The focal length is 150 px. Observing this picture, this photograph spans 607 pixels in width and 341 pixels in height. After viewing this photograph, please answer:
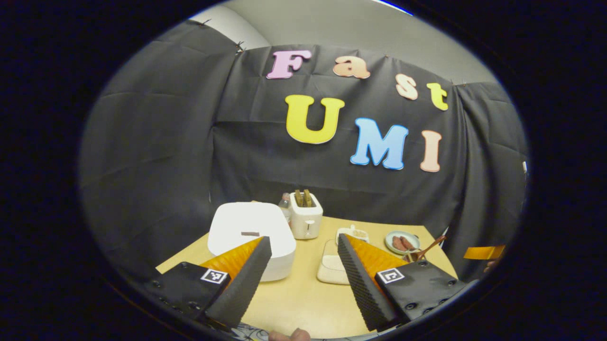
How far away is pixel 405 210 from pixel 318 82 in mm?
1134

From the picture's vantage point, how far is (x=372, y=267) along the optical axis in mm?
79

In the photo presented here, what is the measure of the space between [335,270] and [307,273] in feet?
0.414

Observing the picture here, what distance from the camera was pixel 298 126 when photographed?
87.5 centimetres

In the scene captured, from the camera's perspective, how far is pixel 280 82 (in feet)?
2.830

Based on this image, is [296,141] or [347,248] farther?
[296,141]

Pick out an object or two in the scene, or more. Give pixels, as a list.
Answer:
- shut rice cooker [251, 237]

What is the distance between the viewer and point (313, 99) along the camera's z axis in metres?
0.843

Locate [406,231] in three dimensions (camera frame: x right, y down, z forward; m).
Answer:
(0.621, 0.406, 0.704)

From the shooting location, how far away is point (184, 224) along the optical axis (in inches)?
29.22

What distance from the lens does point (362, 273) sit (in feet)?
0.237

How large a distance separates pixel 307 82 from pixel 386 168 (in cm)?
81.3

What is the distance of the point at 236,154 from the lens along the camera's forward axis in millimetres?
950

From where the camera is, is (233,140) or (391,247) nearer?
(391,247)

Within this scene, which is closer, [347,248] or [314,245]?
[347,248]

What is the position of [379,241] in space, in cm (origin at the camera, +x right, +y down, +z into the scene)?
(38.1, 39.7, 63.0)

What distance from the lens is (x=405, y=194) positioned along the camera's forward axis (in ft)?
2.692

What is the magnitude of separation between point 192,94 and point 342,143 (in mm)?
1044
